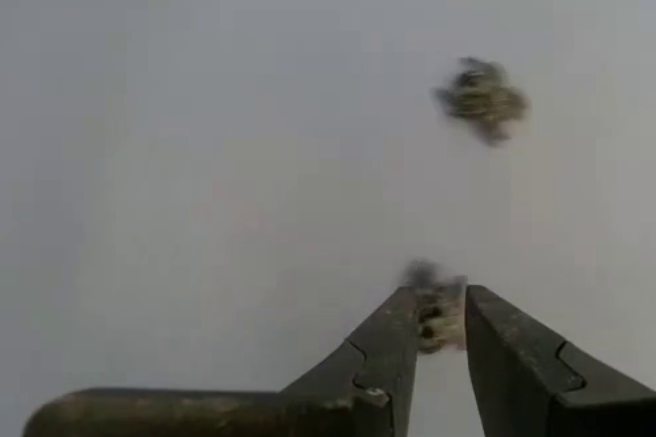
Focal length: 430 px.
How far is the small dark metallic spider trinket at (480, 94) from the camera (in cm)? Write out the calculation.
Physical span ≈ 2.5 cm
Edge pixels: (456, 76), (512, 119)
Span in the image = √((512 − 456)² + (119 − 76)²) = 71 px
Distance from the camera = focal length × physical span / span in the image = 430 × 2.5 / 71 = 15.1 cm
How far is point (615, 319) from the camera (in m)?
0.151
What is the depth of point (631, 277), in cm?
15.6
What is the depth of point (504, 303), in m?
0.092
